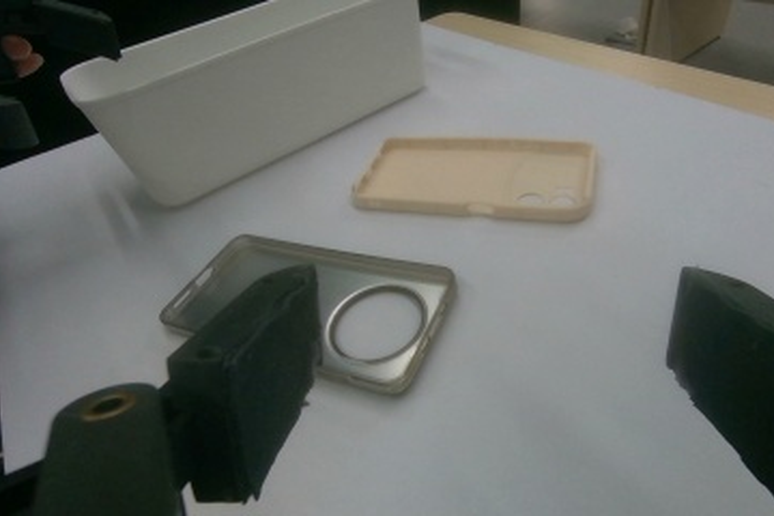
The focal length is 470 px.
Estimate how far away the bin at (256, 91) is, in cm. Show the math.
Physical size ≈ 25.9 cm
Opposite edges: (108, 141), (420, 37)
Size in the image = √((420 - 108)² + (141 - 37)²) = 329 px
Depth = focal length · physical size / size in the image = 470 · 25.9 / 329 = 37.0 cm
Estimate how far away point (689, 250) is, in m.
0.27
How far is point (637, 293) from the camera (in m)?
0.25
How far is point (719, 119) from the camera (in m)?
0.36
